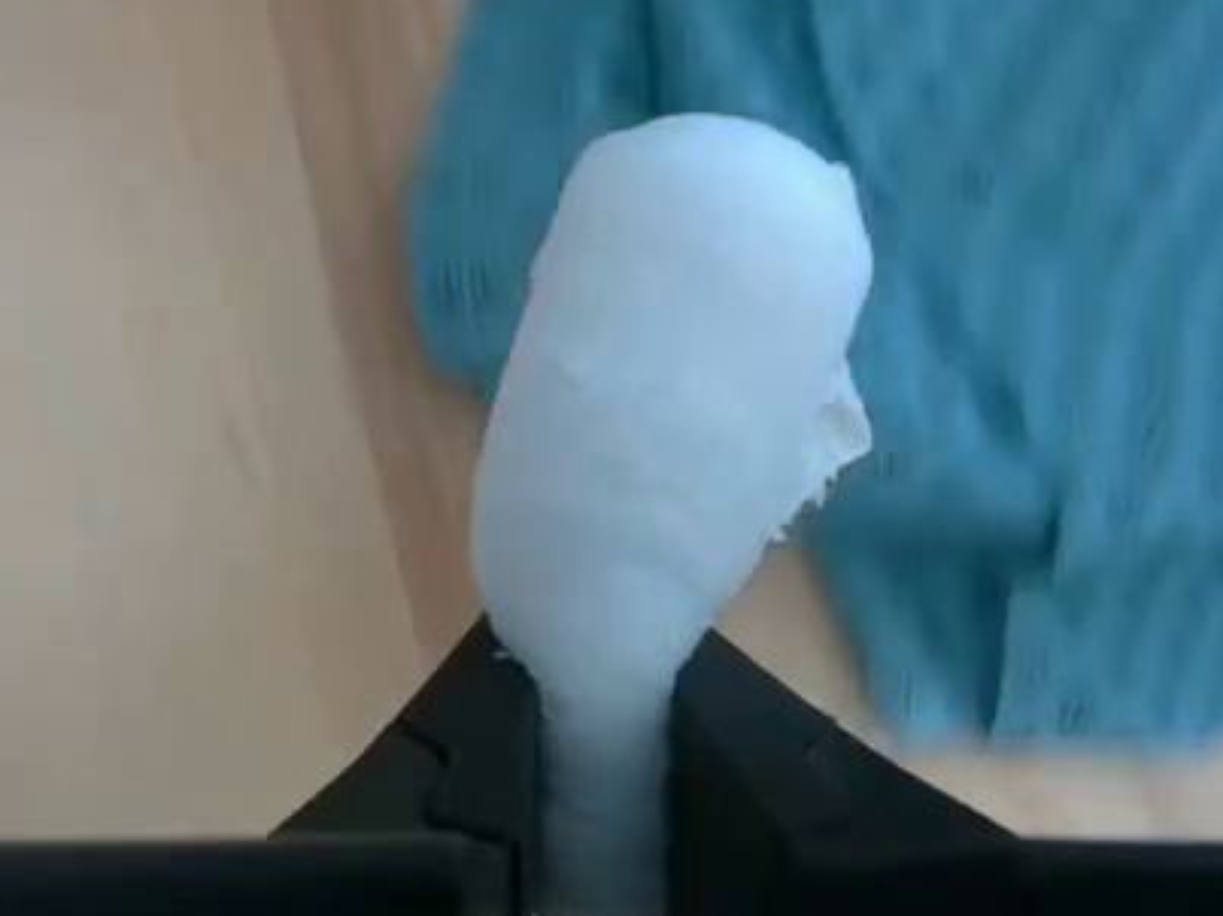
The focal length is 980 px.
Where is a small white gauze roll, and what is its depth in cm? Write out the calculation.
Position in the image: (675, 417)
Edge pixels: (540, 902), (768, 128)
Size in the image = sqrt((768 - 540)**2 + (902 - 128)**2) = 807 px
True size ~ 6.9 cm
Distance from the camera = focal length * true size / size in the image = 980 * 6.9 / 807 = 8.4 cm
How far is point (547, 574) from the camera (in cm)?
8.4
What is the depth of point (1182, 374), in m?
0.183
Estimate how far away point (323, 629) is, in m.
0.174
